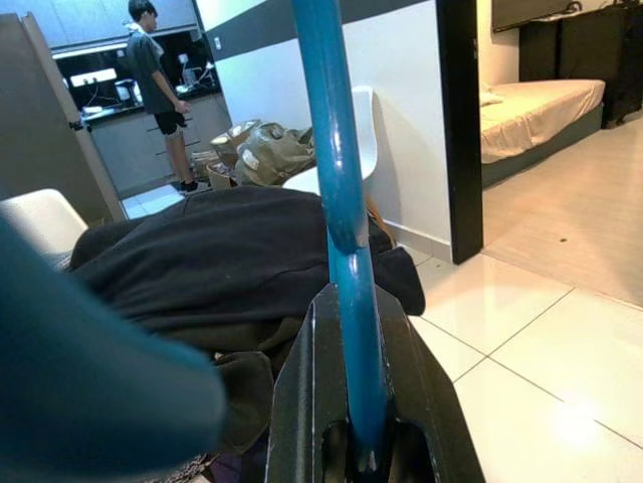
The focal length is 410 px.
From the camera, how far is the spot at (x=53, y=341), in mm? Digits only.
60
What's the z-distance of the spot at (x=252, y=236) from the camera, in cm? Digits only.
33.3
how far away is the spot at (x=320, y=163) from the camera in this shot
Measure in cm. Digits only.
6.5
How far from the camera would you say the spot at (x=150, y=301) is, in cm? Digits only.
28.8
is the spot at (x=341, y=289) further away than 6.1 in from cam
nope
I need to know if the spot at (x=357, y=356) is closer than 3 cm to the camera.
nope
